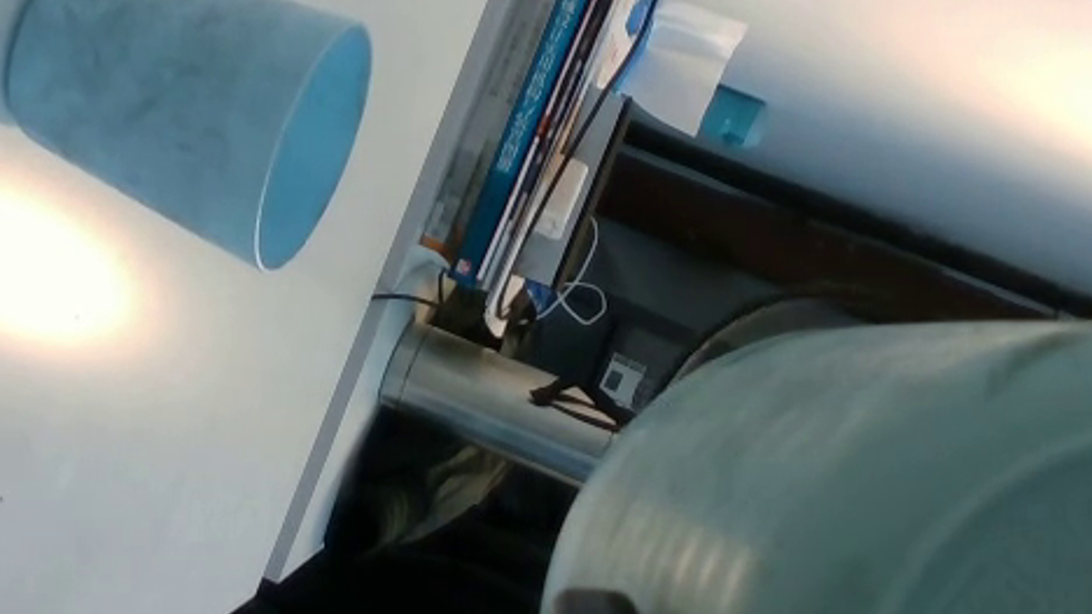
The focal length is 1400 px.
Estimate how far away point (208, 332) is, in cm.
69.4
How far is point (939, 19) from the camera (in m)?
1.22
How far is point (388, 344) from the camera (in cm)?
113.0
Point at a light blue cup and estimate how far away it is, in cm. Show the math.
Position in the image: (213, 99)
Endpoints: (11, 46), (345, 158)
Size in the image = √((345 - 11)² + (158 - 46)²) = 352 px
Actual size ≈ 10.8 cm
Depth = focal length × actual size / size in the image = 1400 × 10.8 / 352 = 43.0 cm
